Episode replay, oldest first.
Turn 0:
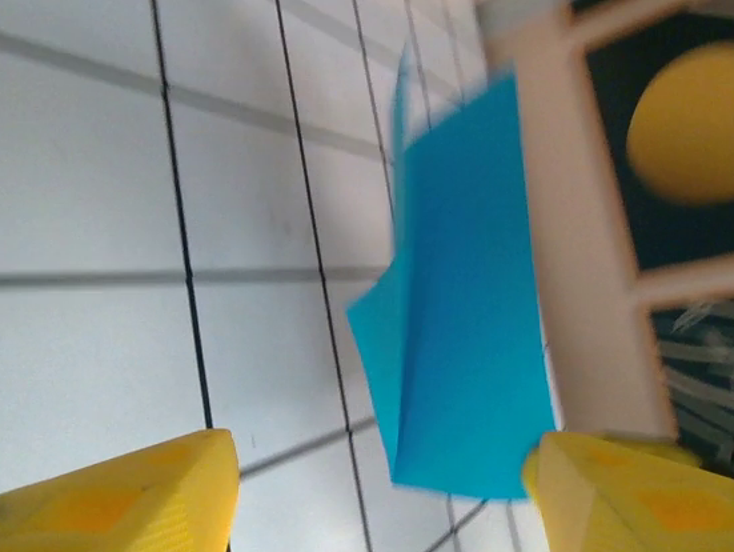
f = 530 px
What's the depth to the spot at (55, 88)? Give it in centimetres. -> 22.9 cm
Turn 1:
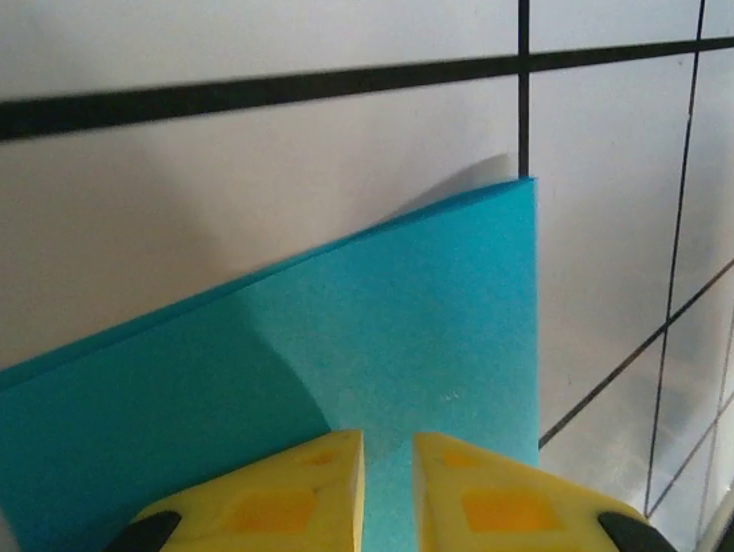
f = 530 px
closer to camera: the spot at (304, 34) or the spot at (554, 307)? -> The spot at (304, 34)
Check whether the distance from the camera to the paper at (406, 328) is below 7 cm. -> No
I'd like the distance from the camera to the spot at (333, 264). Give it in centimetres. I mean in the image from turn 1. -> 8.1 cm
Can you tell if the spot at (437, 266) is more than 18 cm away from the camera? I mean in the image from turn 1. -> No
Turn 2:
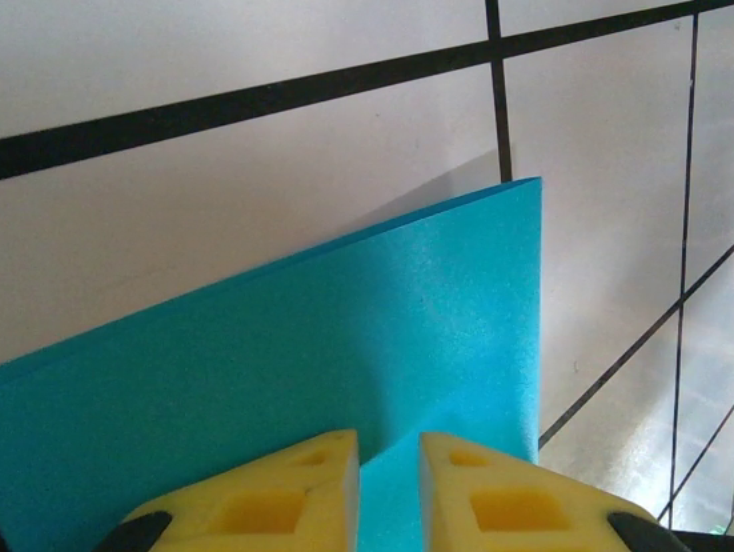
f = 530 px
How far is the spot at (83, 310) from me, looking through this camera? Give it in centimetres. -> 6.2 cm
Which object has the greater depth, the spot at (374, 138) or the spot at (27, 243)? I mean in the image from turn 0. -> The spot at (374, 138)
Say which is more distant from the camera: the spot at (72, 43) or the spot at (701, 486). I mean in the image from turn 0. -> The spot at (72, 43)
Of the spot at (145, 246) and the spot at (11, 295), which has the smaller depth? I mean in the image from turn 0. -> The spot at (11, 295)
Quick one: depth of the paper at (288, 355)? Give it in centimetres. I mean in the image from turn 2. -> 7.9 cm
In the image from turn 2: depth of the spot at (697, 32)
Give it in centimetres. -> 15.9 cm
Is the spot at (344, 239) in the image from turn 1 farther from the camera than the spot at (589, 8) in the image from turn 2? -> No
